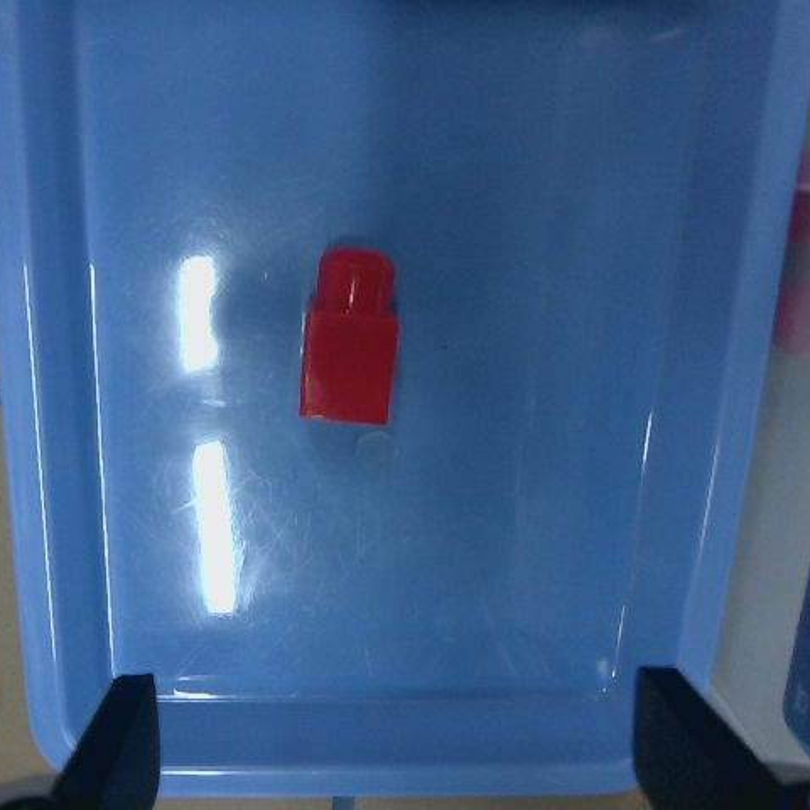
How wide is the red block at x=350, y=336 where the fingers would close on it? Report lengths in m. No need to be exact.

0.03

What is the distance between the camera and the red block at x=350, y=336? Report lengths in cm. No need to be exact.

26

